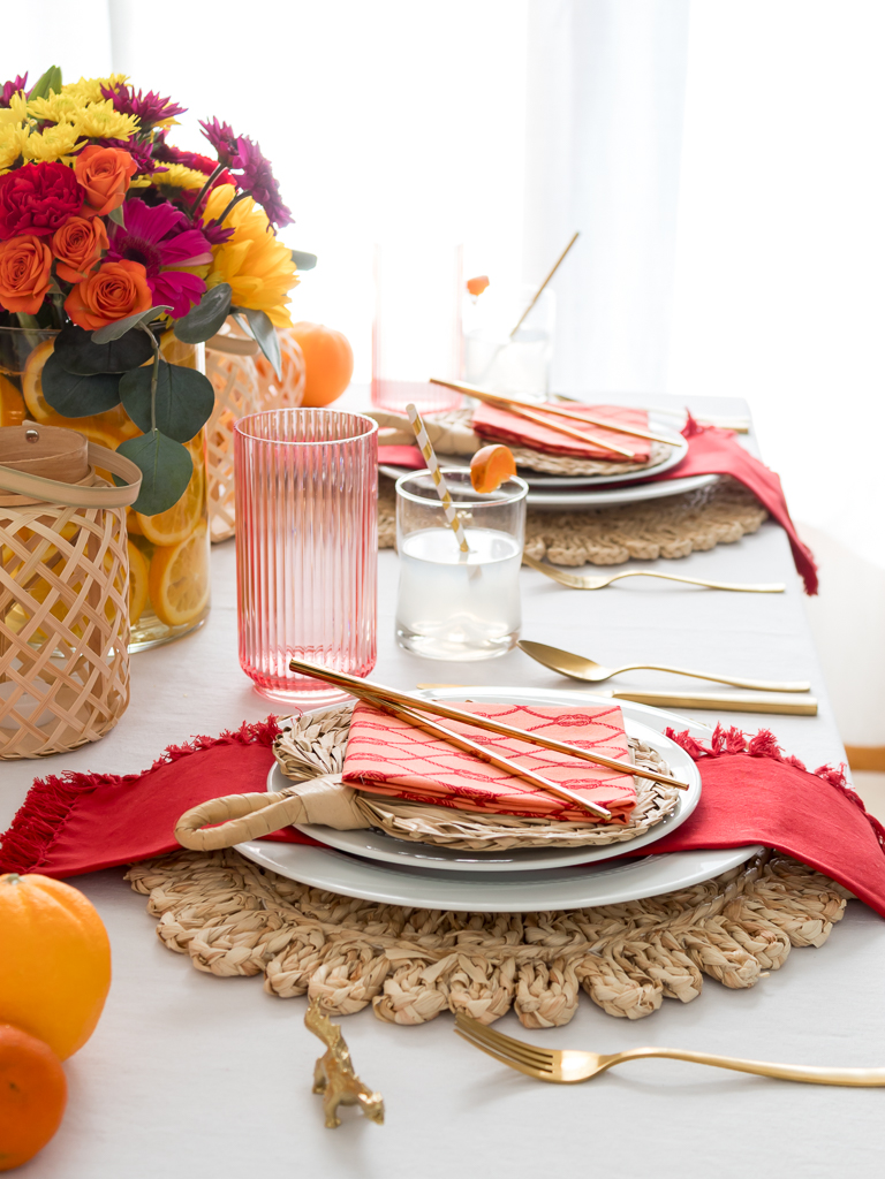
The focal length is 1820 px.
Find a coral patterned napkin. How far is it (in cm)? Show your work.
Location: (484, 783)
Opposite edges: (345, 757), (628, 767)
Size in the image = √((628 − 345)² + (767 − 757)²) = 283 px
True size ≈ 14.0 cm
Depth = focal length × true size / size in the image = 1820 × 14.0 / 283 = 90.0 cm
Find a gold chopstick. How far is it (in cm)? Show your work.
Location: (466, 719)
Opposite edges: (289, 661), (682, 785)
Size in the image = √((682 − 289)² + (785 − 661)²) = 412 px
True size ≈ 21.3 cm
Depth = focal length × true size / size in the image = 1820 × 21.3 / 412 = 94.1 cm
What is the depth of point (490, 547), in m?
1.182
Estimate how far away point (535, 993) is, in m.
0.815
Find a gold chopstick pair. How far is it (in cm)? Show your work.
Location: (462, 743)
Opposite edges: (289, 666), (682, 789)
Size in the image = √((682 − 289)² + (789 − 666)²) = 412 px
True size ≈ 21.3 cm
Depth = focal length × true size / size in the image = 1820 × 21.3 / 412 = 94.1 cm
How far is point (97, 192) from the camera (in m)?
1.029
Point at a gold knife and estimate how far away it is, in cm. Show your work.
Location: (702, 701)
Opposite edges: (420, 684), (816, 705)
Size in the image = √((816 − 420)² + (705 − 684)²) = 397 px
True size ≈ 24.2 cm
Depth = focal length × true size / size in the image = 1820 × 24.2 / 397 = 110.9 cm
